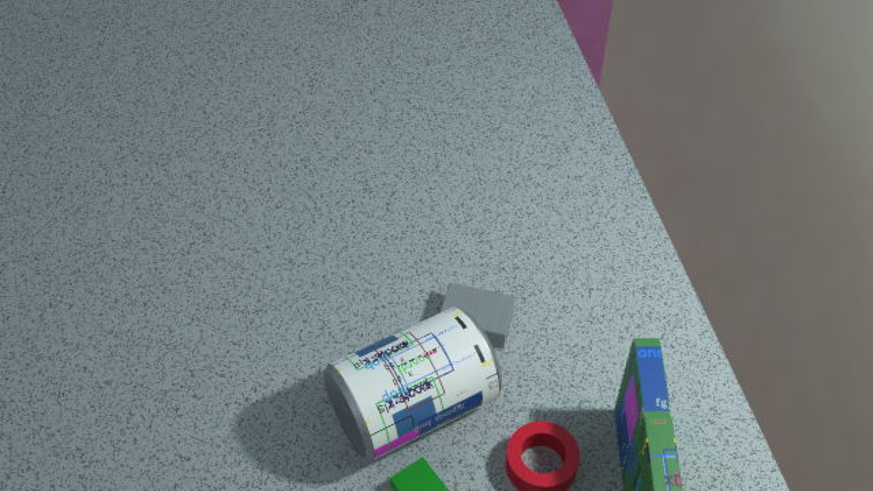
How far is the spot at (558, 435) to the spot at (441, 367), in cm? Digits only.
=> 10.1
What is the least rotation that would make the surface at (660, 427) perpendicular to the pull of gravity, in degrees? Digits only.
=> 0
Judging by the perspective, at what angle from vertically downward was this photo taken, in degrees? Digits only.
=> 39
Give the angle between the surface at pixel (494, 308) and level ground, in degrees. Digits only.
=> 0
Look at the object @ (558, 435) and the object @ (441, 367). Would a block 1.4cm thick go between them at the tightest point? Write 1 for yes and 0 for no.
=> 1
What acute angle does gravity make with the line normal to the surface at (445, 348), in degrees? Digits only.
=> 11
